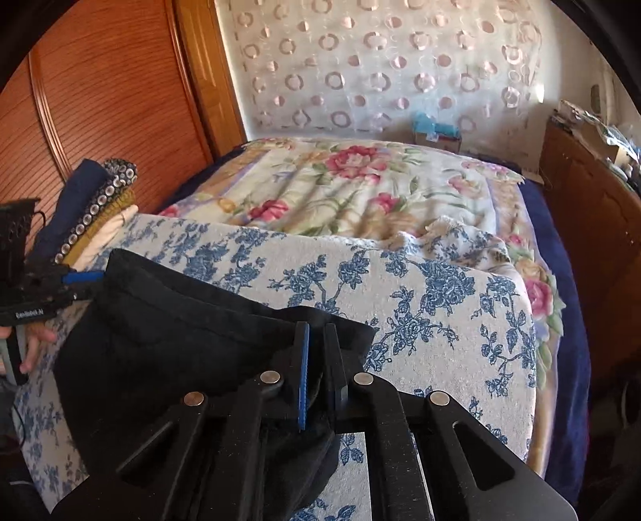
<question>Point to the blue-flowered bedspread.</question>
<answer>[441, 305]</answer>
